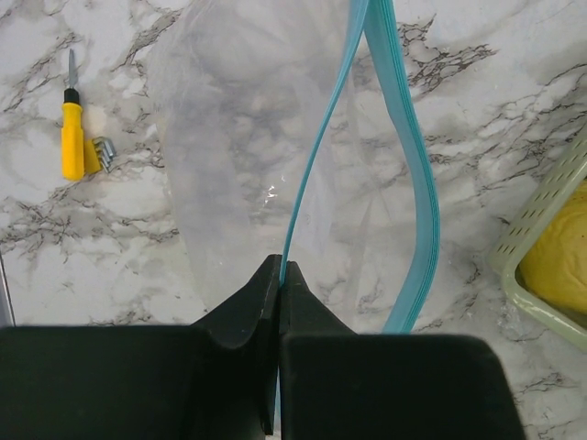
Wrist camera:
Query: Work out how far the spot at pixel (572, 172) is from the camera's viewpoint. Answer in cm.
Result: 20.5 centimetres
Query: For the spot at pixel (500, 398) and the spot at pixel (450, 171), which is farther from the camera?
Result: the spot at pixel (450, 171)
Query: Let me know the depth of the spot at pixel (252, 407). Answer in cm.
Result: 6.5 centimetres
Query: In this picture, how far from the camera is the spot at pixel (152, 150) in cm?
Result: 36.3 centimetres
Query: Can you tell me whether the spot at pixel (77, 260) or the spot at pixel (478, 84) is closer to the camera?
Result: the spot at pixel (478, 84)
